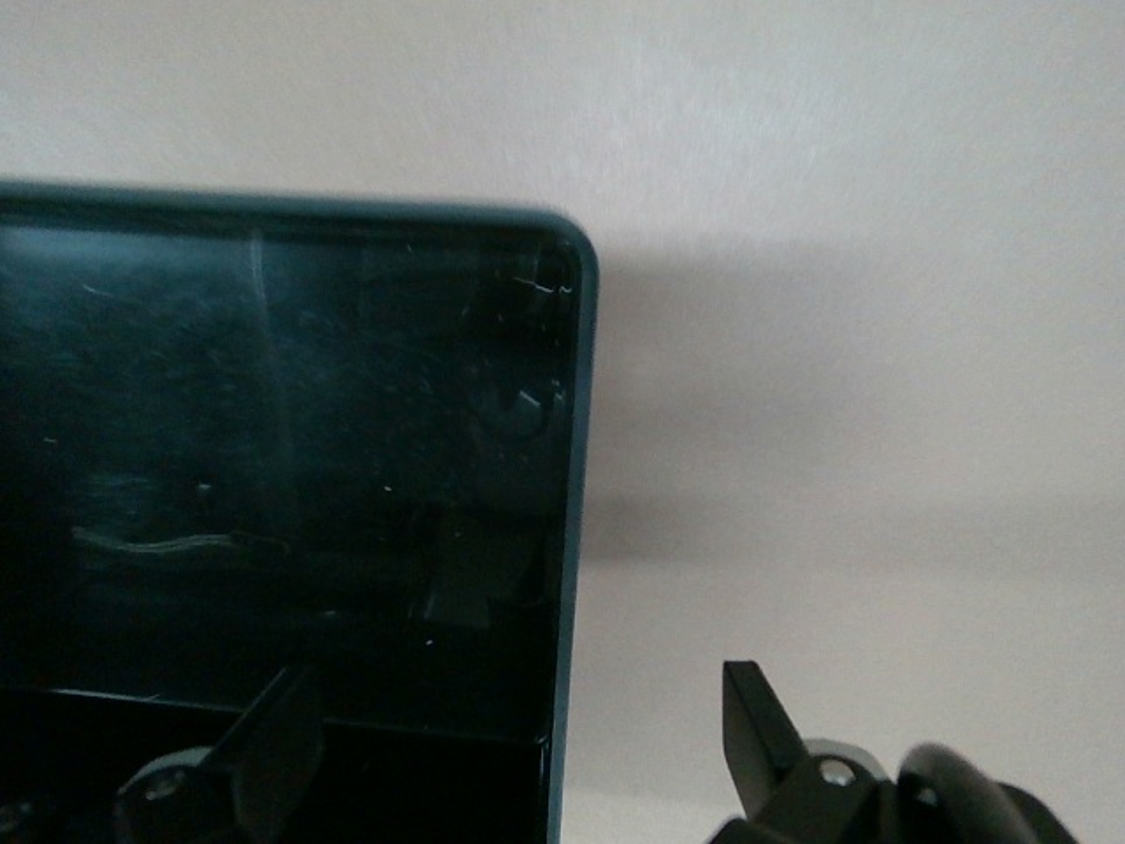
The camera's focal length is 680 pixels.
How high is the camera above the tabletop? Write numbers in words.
twenty-six centimetres
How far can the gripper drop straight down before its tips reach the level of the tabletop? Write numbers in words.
twelve centimetres
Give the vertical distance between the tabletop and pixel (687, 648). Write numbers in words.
zero centimetres
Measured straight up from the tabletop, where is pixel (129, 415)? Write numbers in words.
two centimetres
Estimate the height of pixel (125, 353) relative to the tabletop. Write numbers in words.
two centimetres
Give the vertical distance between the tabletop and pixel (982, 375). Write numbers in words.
zero centimetres
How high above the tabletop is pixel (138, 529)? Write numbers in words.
two centimetres
